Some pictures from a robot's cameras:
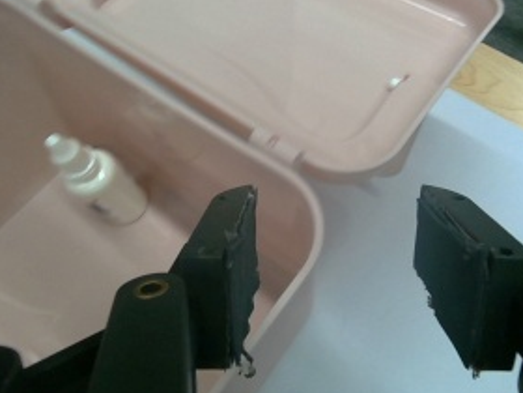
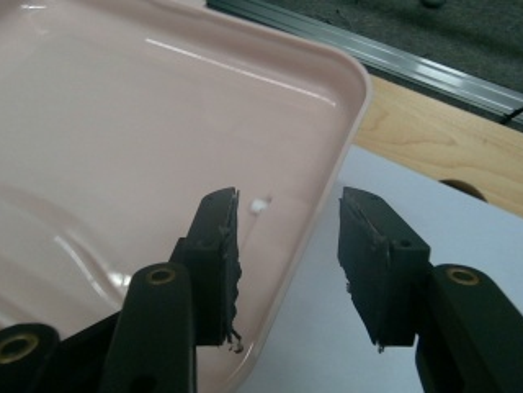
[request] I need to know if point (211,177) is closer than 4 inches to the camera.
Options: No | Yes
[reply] No
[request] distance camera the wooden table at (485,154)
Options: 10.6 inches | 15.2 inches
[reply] 10.6 inches
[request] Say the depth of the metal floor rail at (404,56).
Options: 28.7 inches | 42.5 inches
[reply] 42.5 inches
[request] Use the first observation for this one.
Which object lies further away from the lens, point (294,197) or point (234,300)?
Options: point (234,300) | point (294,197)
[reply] point (294,197)
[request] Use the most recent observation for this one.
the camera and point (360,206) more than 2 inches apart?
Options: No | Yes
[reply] Yes
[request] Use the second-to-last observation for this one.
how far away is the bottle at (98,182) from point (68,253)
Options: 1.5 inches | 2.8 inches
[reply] 2.8 inches
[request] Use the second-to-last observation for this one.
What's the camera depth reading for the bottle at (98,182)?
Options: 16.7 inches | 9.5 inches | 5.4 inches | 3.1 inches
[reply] 9.5 inches
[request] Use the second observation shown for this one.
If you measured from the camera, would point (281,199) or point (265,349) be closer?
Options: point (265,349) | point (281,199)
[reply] point (281,199)
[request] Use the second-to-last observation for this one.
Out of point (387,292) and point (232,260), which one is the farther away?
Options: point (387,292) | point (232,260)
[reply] point (387,292)
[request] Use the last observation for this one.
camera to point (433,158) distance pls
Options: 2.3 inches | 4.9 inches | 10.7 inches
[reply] 10.7 inches
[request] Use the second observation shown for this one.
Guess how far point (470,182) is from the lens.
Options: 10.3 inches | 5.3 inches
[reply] 10.3 inches
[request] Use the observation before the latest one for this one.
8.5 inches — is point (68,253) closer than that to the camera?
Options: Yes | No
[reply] No
